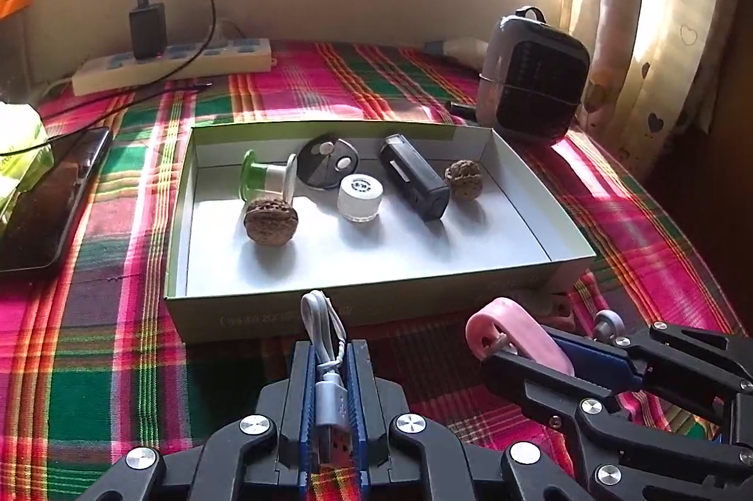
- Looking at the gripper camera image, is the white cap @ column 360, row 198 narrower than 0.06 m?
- Yes.
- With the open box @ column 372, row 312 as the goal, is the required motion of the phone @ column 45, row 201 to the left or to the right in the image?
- Right.
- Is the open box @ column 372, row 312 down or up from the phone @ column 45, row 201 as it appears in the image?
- Down.
